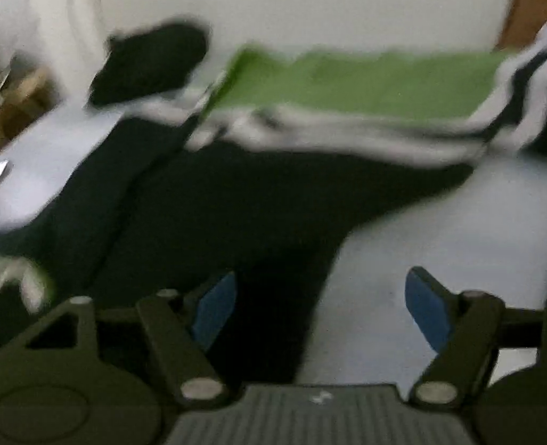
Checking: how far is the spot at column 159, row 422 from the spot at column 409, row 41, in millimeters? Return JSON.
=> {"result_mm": 598}
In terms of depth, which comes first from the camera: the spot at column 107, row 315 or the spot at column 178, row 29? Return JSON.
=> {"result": "spot at column 107, row 315"}
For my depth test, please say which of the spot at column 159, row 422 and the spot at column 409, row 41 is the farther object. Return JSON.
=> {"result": "spot at column 409, row 41"}
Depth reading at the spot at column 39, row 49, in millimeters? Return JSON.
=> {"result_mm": 740}
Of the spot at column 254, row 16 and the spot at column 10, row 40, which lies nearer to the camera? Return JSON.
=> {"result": "spot at column 254, row 16"}
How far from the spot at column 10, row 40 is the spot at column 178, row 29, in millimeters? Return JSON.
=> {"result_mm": 576}
